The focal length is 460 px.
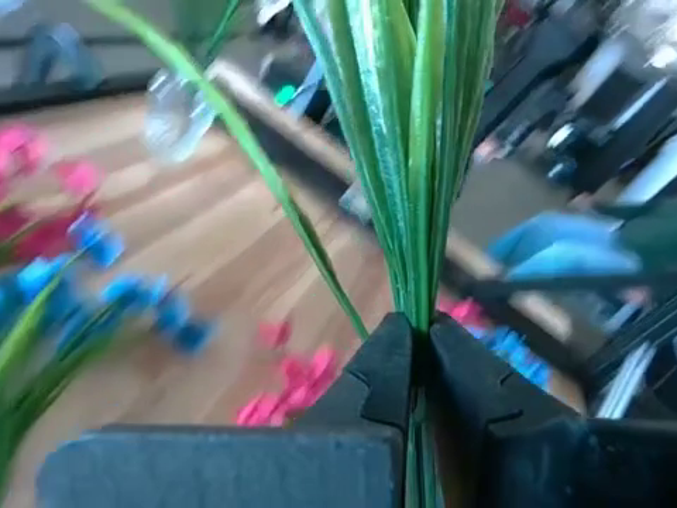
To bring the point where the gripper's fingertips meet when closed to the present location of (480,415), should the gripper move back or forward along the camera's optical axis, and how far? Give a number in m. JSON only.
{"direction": "back", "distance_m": 0.048}

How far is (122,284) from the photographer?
1.132 ft

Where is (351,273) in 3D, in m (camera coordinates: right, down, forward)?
(0.017, 0.023, 0.561)

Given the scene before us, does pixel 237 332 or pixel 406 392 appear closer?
pixel 406 392

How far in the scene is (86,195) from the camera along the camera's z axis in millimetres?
379

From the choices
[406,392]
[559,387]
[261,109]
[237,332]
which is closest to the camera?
[406,392]

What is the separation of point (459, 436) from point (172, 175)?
50.7 centimetres

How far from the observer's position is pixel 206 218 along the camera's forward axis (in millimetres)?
498

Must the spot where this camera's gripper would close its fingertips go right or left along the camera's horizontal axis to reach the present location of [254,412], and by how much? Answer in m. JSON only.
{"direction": "left", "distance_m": 0.079}

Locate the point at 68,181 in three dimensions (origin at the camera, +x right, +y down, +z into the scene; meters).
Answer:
(-0.205, -0.055, 0.364)

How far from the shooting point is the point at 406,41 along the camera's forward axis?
3.54 inches

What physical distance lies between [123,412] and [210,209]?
0.252m

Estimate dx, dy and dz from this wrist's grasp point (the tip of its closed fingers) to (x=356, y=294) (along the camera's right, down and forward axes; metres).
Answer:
(0.003, 0.027, 0.429)

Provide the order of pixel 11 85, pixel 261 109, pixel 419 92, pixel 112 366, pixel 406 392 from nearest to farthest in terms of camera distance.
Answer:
pixel 406 392 < pixel 419 92 < pixel 112 366 < pixel 11 85 < pixel 261 109

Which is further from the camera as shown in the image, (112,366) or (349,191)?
(349,191)

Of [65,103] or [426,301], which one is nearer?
[426,301]

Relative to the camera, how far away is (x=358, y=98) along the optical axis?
0.311 feet

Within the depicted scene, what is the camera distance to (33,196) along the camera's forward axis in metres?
0.370

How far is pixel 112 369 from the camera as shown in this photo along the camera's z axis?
33.1cm

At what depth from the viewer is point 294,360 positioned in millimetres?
392

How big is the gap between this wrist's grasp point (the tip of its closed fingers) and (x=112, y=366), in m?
0.292

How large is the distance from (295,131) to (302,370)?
0.467 m

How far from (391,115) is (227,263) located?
39.2cm

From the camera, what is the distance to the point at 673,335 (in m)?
0.566

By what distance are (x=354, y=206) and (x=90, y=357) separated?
1.329 ft

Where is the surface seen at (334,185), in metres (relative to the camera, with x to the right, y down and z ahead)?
(-0.004, -0.100, 0.672)

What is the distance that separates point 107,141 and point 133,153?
1.03 inches
